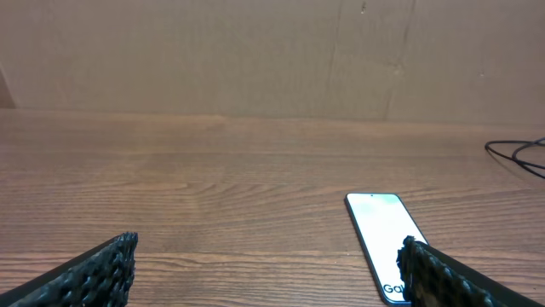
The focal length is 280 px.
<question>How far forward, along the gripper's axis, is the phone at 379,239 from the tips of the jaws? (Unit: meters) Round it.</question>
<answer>0.17m.</answer>
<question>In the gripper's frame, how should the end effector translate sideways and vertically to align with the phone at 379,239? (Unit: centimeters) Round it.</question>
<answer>Right 12cm, then down 15cm.</answer>
